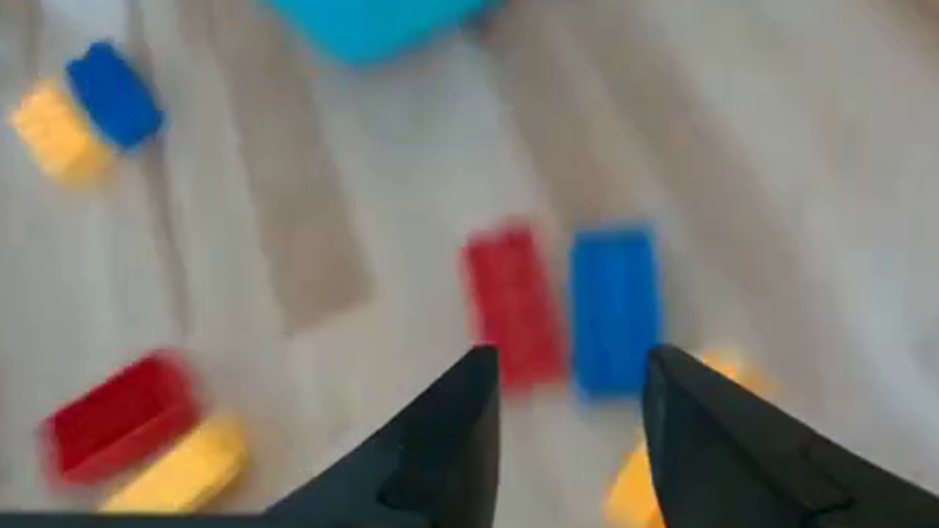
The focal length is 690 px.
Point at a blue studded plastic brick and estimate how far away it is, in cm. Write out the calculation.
Position in the image: (111, 94)
Endpoints: (84, 57), (146, 140)
Size in pixels = √((146 - 84)² + (140 - 57)²) = 104 px
Physical size ≈ 5.8 cm
Distance = focal length · physical size / size in pixels = 690 · 5.8 / 104 = 38.5 cm
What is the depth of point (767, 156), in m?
0.294
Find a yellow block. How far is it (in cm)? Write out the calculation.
Position in the image: (69, 150)
Endpoints: (28, 96), (93, 180)
Size in pixels = √((93 - 28)² + (180 - 96)²) = 106 px
Physical size ≈ 5.9 cm
Distance = focal length · physical size / size in pixels = 690 · 5.9 / 106 = 38.4 cm
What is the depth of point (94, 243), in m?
0.374
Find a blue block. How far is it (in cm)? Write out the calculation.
Position in the image: (614, 277)
Endpoints: (612, 229), (620, 397)
Size in pixels = √((620 - 612)² + (397 - 229)²) = 168 px
Physical size ≈ 6.7 cm
Distance = focal length · physical size / size in pixels = 690 · 6.7 / 168 = 27.5 cm
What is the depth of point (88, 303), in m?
0.359
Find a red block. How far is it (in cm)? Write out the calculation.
Position in the image: (111, 426)
Endpoints: (48, 463), (188, 381)
Size in pixels = √((188 - 48)² + (463 - 381)²) = 162 px
Physical size ≈ 7.1 cm
Distance = focal length · physical size / size in pixels = 690 · 7.1 / 162 = 30.2 cm
